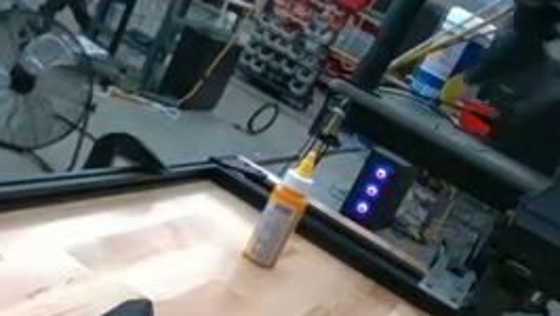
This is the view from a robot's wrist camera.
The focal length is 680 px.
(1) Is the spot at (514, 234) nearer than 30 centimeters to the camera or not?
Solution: no
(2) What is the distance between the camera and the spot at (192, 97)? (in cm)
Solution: 396.5
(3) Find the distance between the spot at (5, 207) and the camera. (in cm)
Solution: 54.2
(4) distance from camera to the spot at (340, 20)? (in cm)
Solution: 417.9
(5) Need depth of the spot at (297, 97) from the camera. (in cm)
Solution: 431.0
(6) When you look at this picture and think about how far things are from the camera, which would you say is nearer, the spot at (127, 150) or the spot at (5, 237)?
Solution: spot at (5, 237)
